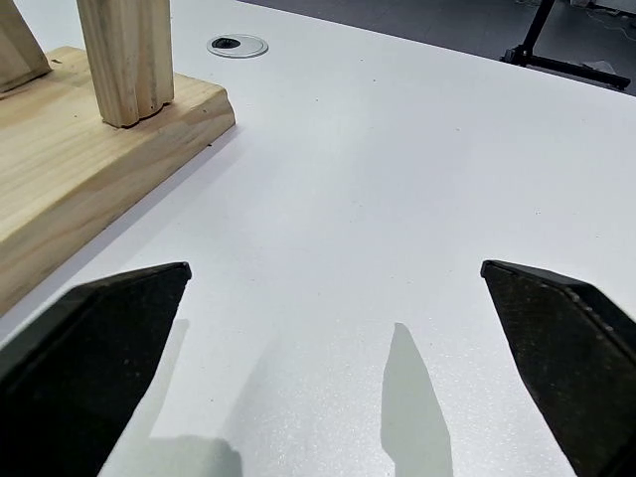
Straight-line distance, pixel (21,84) to pixel (617,211)?
Options: 39 centimeters | 22 centimeters
-> 39 centimeters
Straight-line distance, pixel (124,235) to pixel (359,248)?
Options: 12 centimeters | 24 centimeters
-> 12 centimeters
Straight-line distance, pixel (226,429) to pixel (98,198)?
Options: 19 centimeters | 13 centimeters
-> 13 centimeters
Taking 9 centimeters as the threshold, is pixel (617,211) beyond it from the camera?
Options: Yes | No
-> Yes
Estimate how far from the lens pixel (124,235) is.
Options: 23 centimeters | 16 centimeters
-> 16 centimeters
How much extra depth does pixel (98,198) have over pixel (226,429)?
Options: 4 centimeters | 16 centimeters | 8 centimeters | 2 centimeters
-> 4 centimeters
Depth estimate for pixel (21,84), please.
Options: 19 centimeters | 37 centimeters
-> 19 centimeters
